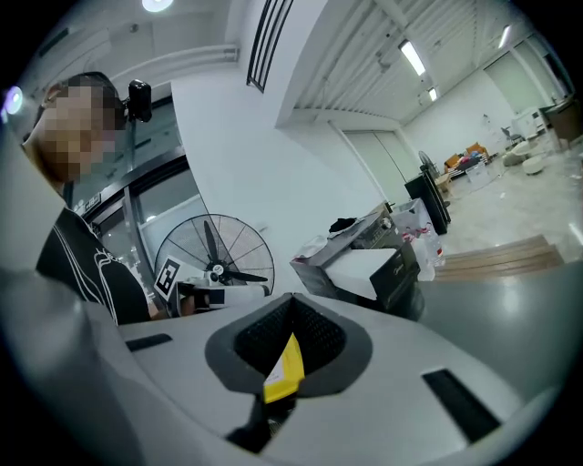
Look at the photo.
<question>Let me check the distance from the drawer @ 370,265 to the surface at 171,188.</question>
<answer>around 2.20 m</answer>
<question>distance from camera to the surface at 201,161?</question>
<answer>around 1.22 m</answer>
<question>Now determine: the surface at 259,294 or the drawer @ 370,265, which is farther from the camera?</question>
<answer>the drawer @ 370,265</answer>
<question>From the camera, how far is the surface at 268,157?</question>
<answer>around 1.49 m</answer>
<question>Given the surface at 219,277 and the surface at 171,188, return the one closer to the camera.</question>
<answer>the surface at 219,277</answer>
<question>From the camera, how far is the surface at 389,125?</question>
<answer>around 3.22 m</answer>
